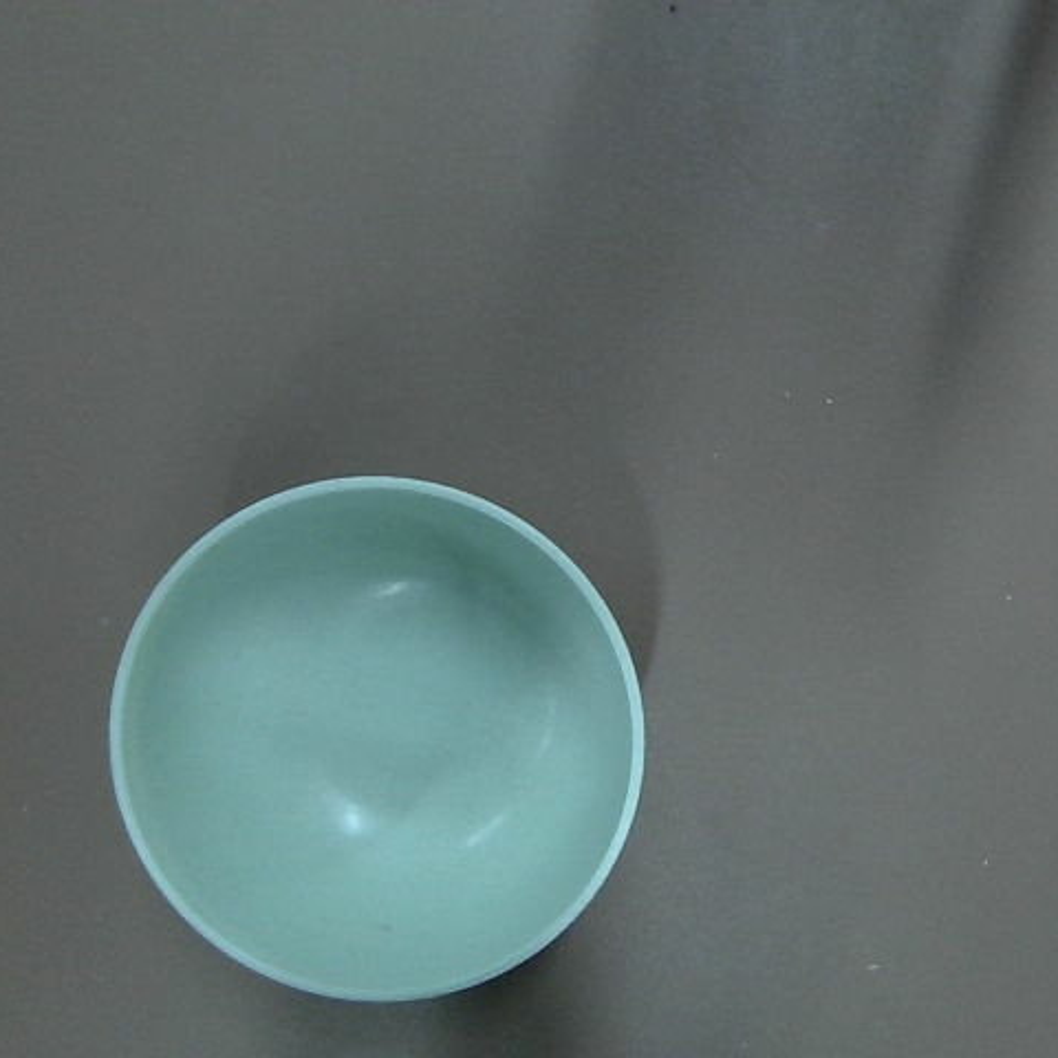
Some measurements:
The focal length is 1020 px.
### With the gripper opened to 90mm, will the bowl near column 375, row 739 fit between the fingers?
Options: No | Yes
No

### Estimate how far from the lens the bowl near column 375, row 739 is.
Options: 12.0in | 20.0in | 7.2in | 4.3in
12.0in

